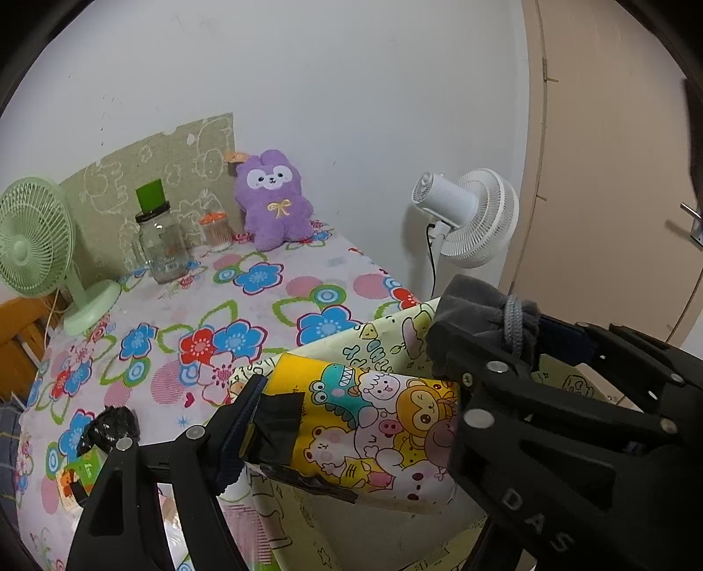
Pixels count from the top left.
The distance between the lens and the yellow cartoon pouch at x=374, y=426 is 0.08 metres.
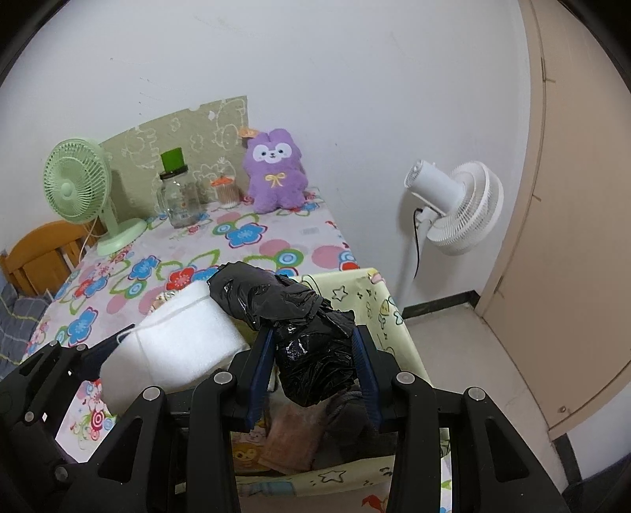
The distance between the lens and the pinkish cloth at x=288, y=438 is 0.15 metres.
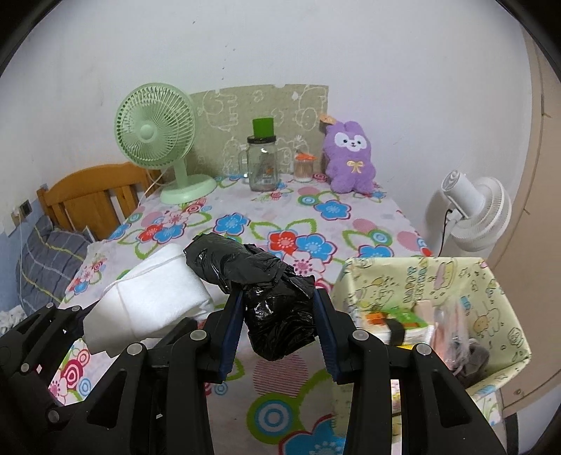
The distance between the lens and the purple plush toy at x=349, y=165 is 0.50 metres.
